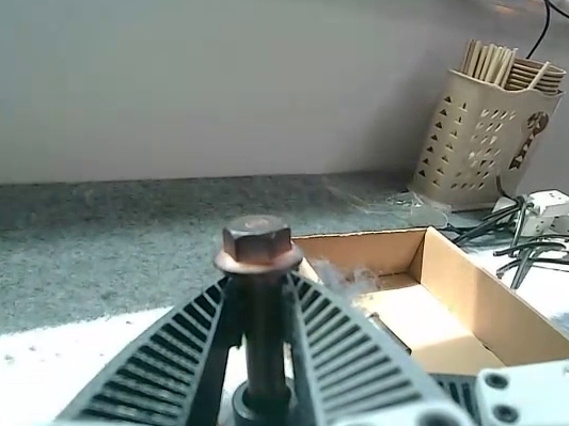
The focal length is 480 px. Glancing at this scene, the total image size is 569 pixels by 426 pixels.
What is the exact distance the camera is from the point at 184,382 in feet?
0.304

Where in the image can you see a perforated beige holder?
(481, 126)

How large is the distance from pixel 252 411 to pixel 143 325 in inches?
8.37

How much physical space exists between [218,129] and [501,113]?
0.310 meters

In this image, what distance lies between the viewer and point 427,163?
590 millimetres

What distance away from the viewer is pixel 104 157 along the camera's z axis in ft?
1.525

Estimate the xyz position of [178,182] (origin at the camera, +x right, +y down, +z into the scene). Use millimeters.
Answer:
(-113, -33, 511)

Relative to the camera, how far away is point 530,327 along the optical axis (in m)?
0.343

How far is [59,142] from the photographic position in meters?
0.437

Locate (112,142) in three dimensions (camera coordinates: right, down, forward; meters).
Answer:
(-0.166, -0.068, 0.461)

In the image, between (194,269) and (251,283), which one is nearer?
(251,283)

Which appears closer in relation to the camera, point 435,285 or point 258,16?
point 435,285

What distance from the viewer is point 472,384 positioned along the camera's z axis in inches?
5.09

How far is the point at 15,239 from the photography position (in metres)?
0.366

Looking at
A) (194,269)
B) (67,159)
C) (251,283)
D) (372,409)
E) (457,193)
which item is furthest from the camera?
(457,193)

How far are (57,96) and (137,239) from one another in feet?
0.477

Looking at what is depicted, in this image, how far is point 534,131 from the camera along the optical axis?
0.579m

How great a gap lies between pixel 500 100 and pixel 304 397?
20.31 inches
